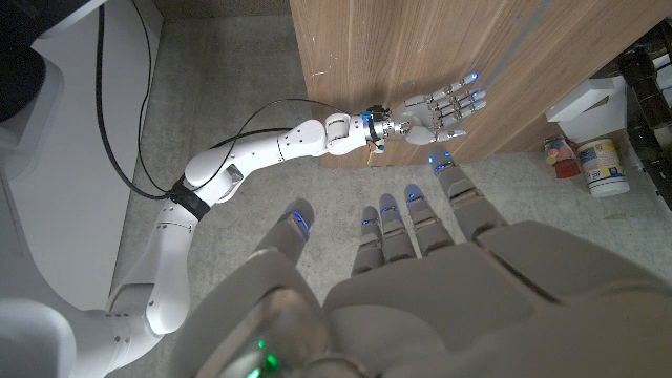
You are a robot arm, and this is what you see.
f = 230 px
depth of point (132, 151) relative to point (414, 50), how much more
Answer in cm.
58.5 cm
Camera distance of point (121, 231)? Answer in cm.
102.7 cm
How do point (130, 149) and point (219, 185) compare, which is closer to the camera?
point (219, 185)
